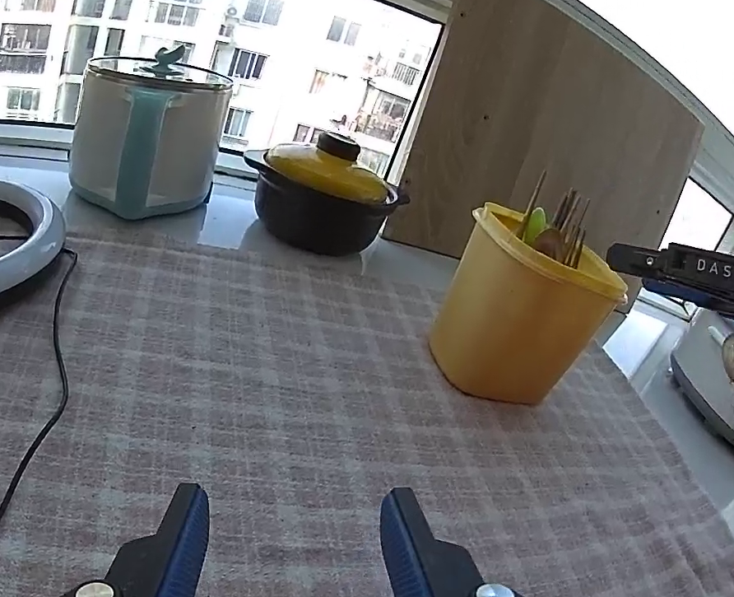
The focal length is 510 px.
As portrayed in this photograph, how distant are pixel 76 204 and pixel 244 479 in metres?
0.377

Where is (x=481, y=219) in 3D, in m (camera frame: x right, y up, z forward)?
(0.097, 0.067, 0.416)

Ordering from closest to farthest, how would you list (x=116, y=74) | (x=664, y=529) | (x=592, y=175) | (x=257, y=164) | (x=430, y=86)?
(x=664, y=529)
(x=116, y=74)
(x=257, y=164)
(x=430, y=86)
(x=592, y=175)

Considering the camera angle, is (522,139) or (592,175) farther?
(592,175)

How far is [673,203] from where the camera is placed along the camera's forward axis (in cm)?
82.8

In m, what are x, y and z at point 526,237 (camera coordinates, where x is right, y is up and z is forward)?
(0.150, 0.060, 0.459)

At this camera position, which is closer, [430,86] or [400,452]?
[400,452]

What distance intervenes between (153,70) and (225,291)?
27.0 centimetres

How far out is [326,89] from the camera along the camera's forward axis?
70.5 centimetres

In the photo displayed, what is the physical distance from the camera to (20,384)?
0.255m

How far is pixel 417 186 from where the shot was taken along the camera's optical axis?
67.5 centimetres

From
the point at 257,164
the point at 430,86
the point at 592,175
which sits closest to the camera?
the point at 257,164

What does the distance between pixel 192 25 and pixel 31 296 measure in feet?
1.535

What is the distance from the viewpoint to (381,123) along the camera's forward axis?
0.754 meters

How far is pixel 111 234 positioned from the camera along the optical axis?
0.443m

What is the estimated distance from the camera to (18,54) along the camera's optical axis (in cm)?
52.9

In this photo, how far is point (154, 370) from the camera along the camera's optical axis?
315 mm

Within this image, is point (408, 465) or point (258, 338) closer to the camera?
point (408, 465)

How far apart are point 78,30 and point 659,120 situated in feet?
2.988

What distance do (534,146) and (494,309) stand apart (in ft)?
1.337

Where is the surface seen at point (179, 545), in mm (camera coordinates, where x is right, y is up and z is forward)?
(-35, -47, 84)

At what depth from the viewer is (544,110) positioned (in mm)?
676

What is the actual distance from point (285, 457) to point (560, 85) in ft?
2.139
